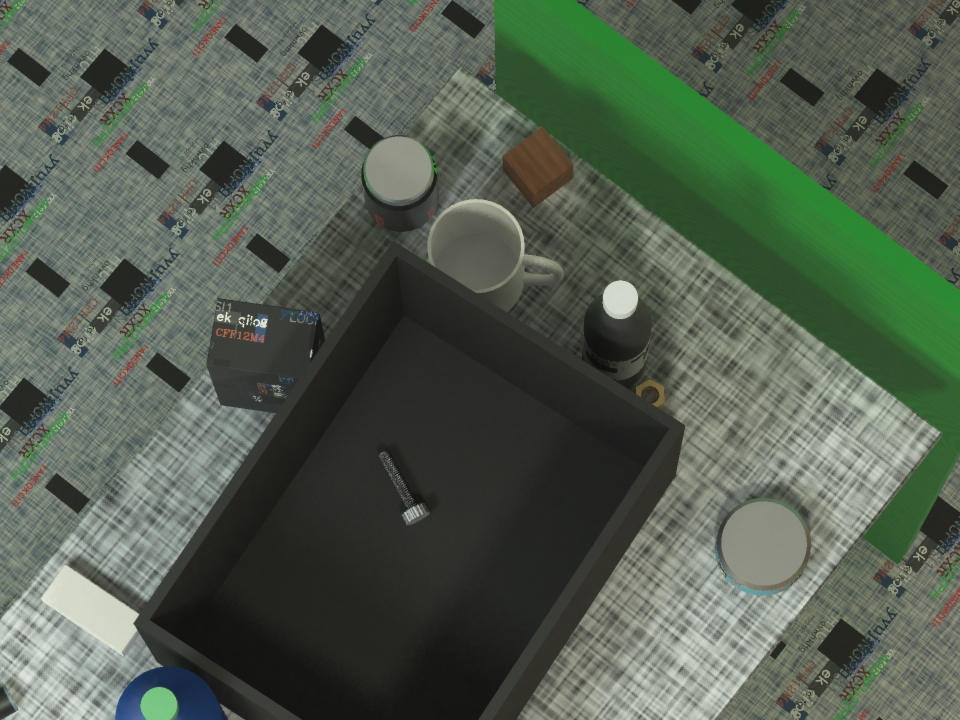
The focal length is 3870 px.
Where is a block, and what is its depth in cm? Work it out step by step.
Pixel: (538, 167)
Edge pixels: (520, 143), (555, 190)
Size in the image = √((555 - 520)² + (190 - 143)²) = 59 px
Actual size ≈ 5.4 cm
Depth = focal length × actual size / size in the image = 3870 × 5.4 / 59 = 354.2 cm
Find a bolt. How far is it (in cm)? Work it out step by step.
Pixel: (402, 489)
Edge pixels: (384, 451), (418, 520)
Size in the image = √((418 - 384)² + (520 - 451)²) = 77 px
Actual size ≈ 7.3 cm
Depth = focal length × actual size / size in the image = 3870 × 7.3 / 77 = 366.9 cm
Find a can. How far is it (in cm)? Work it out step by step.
Pixel: (762, 546)
Edge pixels: (763, 498), (763, 595)
Size in the image = 595 - 498 = 97 px
Actual size ≈ 8.8 cm
Depth = focal length × actual size / size in the image = 3870 × 8.8 / 97 = 351.1 cm
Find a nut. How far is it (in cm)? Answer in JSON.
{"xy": [654, 387], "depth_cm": 353.5}
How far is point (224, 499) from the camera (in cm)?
330.4
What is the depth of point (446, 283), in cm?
334.5
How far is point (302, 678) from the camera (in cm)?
348.7
